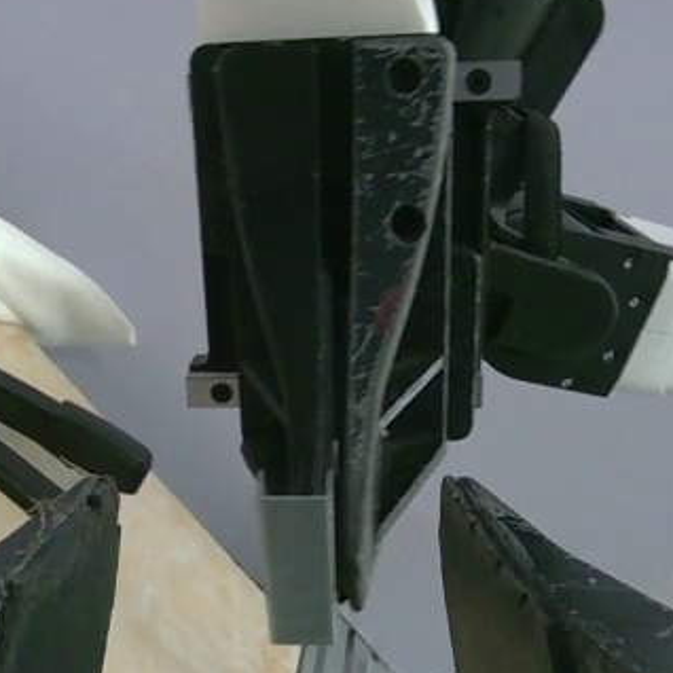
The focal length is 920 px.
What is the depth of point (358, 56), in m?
0.200
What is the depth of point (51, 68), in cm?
73.7
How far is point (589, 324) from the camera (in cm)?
30.6
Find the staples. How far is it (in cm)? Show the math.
Location: (299, 580)
Opposite edges: (295, 497), (299, 645)
Apparent size = sqrt((299 - 295)^2 + (645 - 497)^2) = 148 px
Actual size ≈ 2.8 cm
Distance from the camera = focal length * actual size / apparent size = 920 * 2.8 / 148 = 17.4 cm
